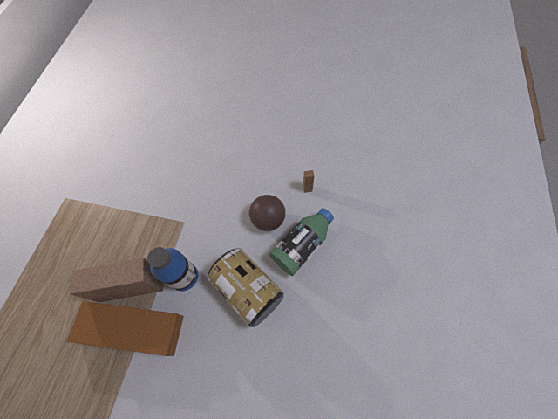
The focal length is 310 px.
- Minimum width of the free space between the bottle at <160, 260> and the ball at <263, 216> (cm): 12
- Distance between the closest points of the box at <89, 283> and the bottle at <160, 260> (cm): 1
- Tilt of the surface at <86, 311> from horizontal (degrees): 0
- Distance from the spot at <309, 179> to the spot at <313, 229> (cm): 10
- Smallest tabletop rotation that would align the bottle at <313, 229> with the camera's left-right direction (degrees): 48
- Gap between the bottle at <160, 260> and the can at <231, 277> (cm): 3
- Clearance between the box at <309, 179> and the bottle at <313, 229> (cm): 5
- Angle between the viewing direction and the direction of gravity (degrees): 25
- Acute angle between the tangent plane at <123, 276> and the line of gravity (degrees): 90
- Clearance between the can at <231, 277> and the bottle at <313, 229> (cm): 3
